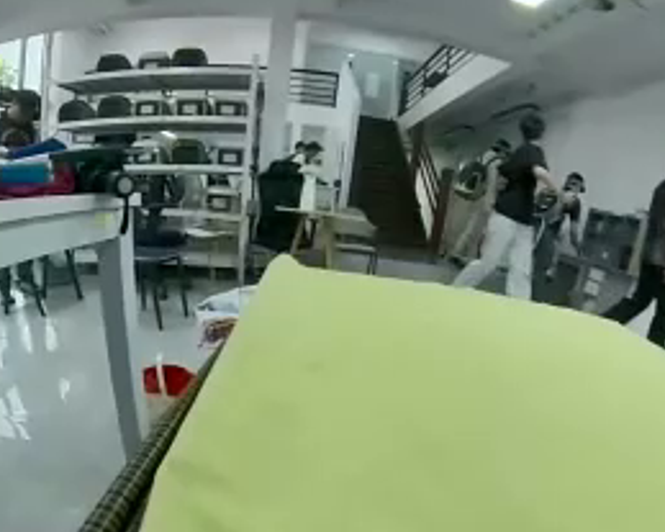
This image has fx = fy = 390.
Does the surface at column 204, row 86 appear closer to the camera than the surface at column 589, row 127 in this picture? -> Yep.
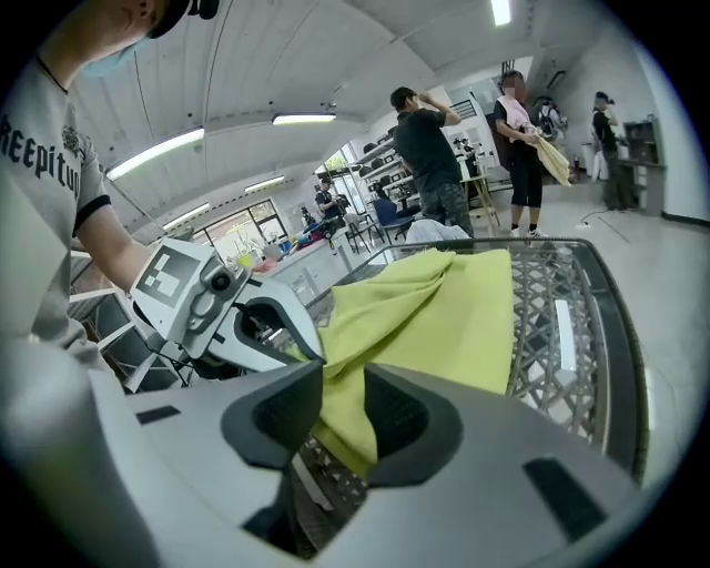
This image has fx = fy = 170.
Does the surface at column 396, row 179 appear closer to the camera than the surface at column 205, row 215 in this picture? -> Yep.
